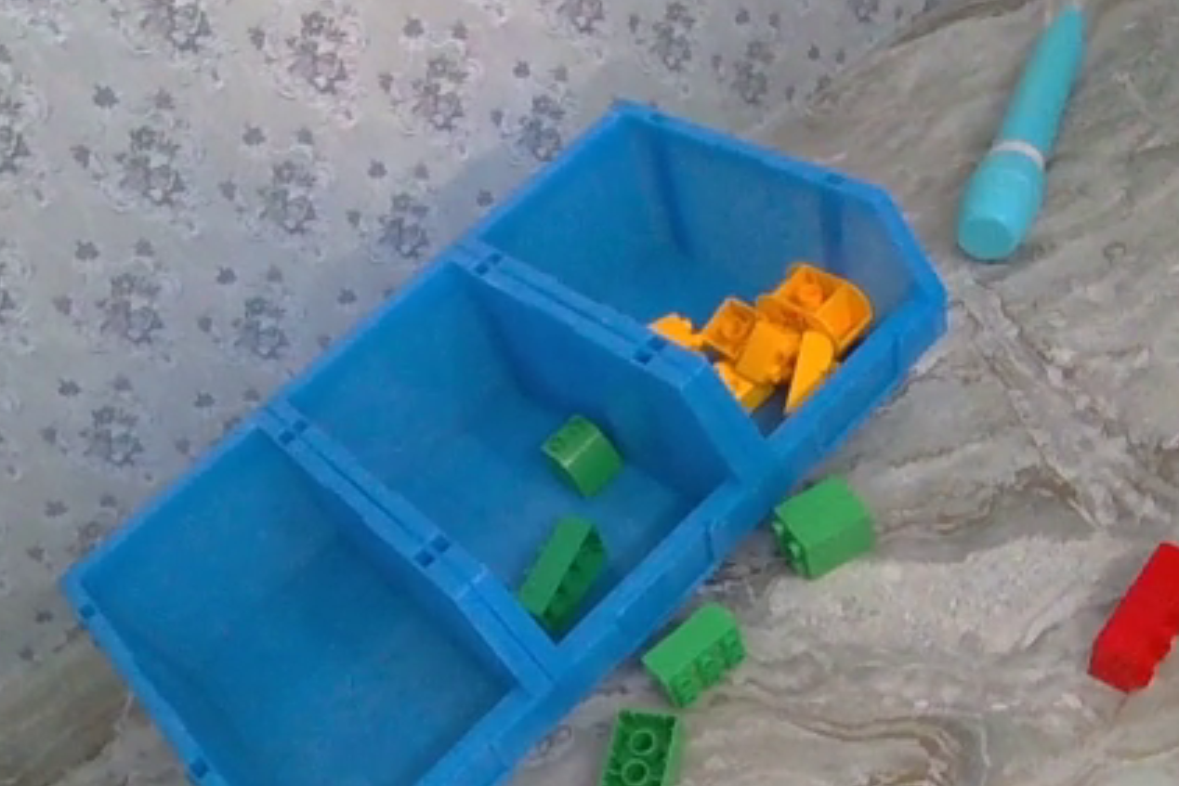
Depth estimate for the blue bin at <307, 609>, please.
Approx. 679 mm
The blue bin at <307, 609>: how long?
Approx. 457 mm
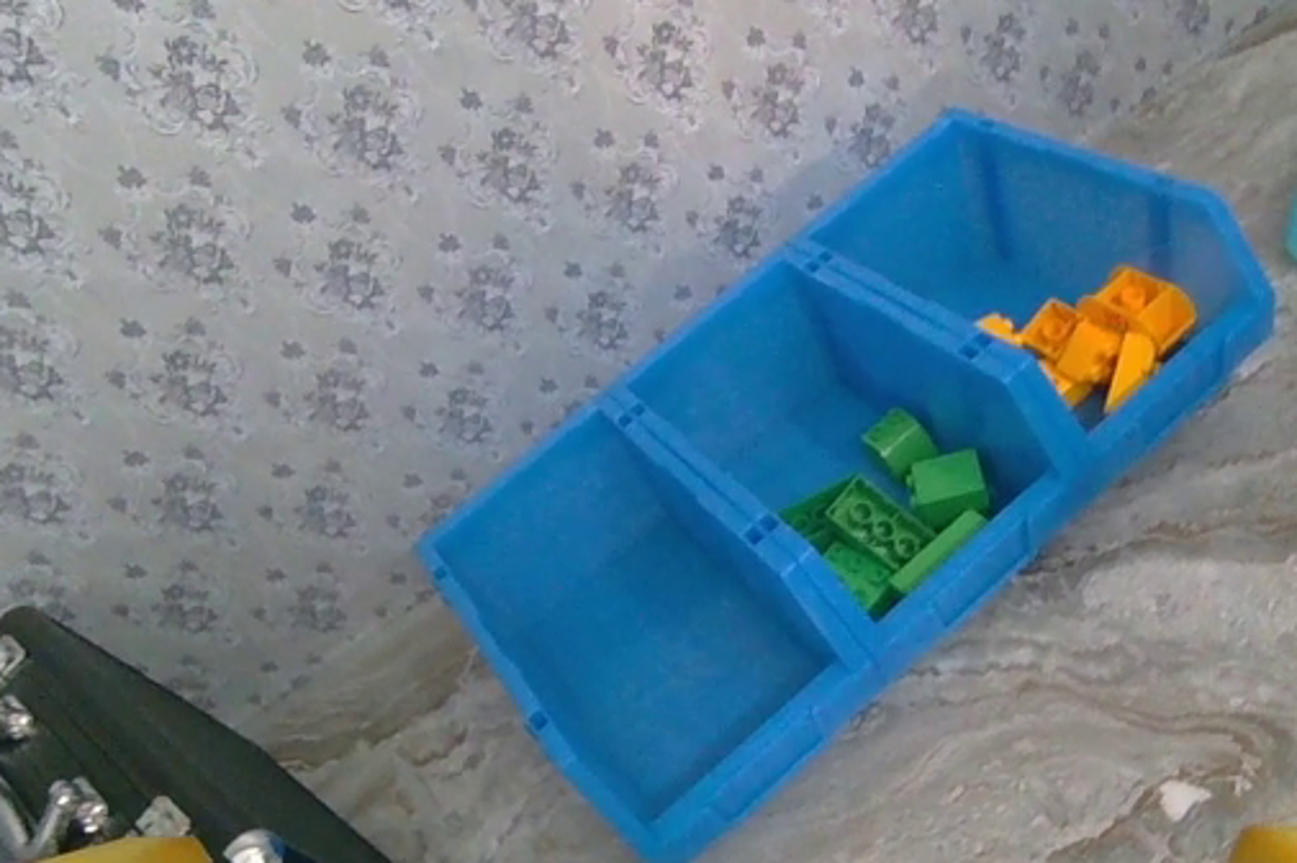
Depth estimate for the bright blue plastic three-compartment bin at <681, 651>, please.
Approx. 627 mm
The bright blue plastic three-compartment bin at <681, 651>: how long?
Approx. 457 mm
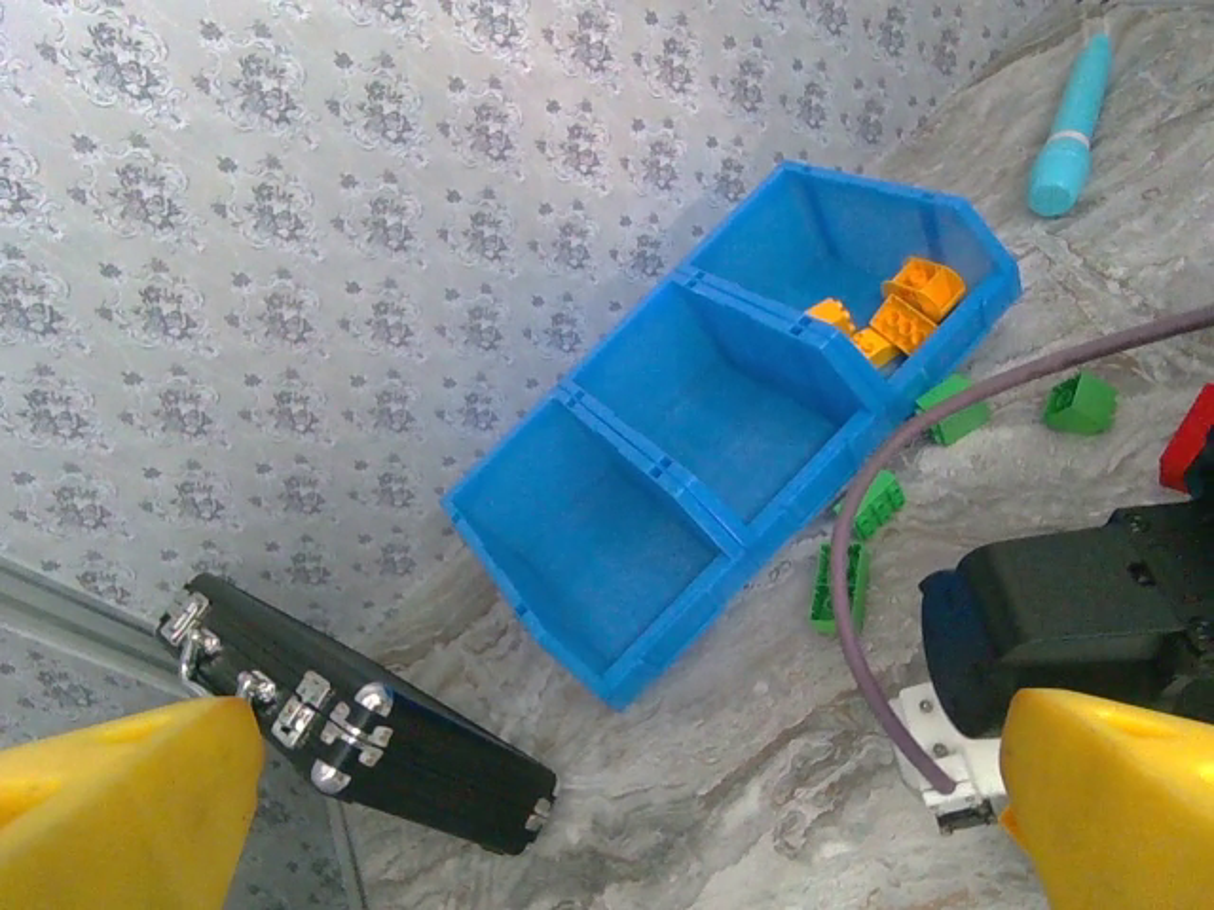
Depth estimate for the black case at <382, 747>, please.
Approx. 432 mm
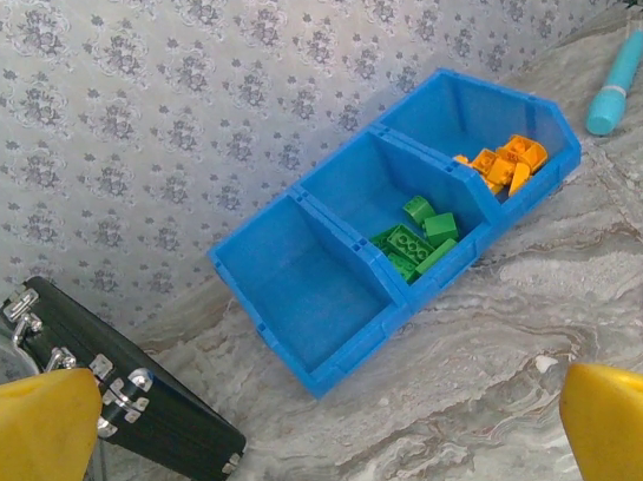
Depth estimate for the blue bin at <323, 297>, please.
Approx. 656 mm
